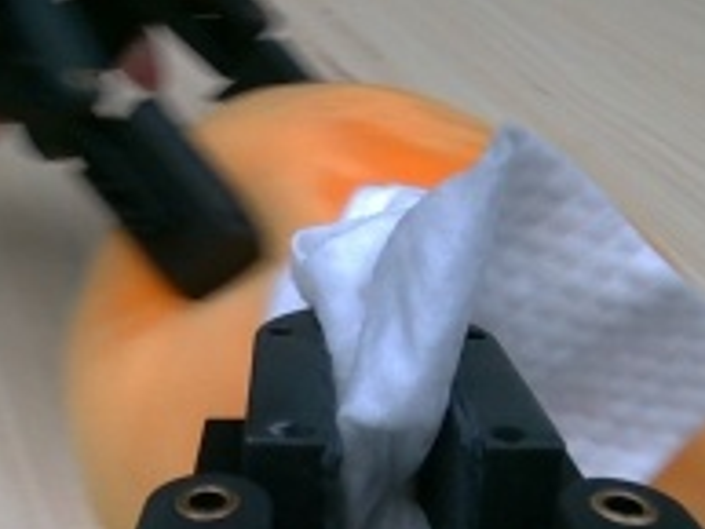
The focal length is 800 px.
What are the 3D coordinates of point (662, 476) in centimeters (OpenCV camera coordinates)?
(4.5, 3.1, 11.8)

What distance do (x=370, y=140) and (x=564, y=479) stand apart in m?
0.090

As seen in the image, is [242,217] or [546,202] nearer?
[546,202]

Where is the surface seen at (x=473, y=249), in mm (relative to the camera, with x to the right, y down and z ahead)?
(13, -1, 87)

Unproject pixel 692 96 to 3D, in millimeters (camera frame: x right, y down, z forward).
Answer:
(157, -78, 389)

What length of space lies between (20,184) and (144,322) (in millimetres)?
180

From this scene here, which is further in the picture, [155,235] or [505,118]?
[505,118]

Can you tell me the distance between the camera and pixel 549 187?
9.8cm

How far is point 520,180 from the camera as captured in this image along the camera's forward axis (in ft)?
0.317

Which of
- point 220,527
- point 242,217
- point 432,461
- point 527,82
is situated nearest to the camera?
point 220,527

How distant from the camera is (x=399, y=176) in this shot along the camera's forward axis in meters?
0.142

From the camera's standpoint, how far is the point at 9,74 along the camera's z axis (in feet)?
0.458

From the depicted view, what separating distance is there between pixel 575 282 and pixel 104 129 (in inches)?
3.57

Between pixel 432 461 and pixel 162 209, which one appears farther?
pixel 162 209

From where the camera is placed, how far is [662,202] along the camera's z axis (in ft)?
1.055

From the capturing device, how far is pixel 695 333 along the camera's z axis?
11.1cm

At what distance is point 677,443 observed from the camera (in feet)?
0.374

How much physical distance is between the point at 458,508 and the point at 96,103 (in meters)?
0.102

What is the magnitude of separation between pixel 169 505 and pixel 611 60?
0.392 m

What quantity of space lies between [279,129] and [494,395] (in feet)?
0.306

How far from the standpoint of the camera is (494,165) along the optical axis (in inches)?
3.51

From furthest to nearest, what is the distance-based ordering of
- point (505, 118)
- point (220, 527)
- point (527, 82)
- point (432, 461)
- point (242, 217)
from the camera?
point (527, 82) → point (505, 118) → point (242, 217) → point (432, 461) → point (220, 527)

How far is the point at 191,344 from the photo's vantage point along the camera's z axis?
0.435ft
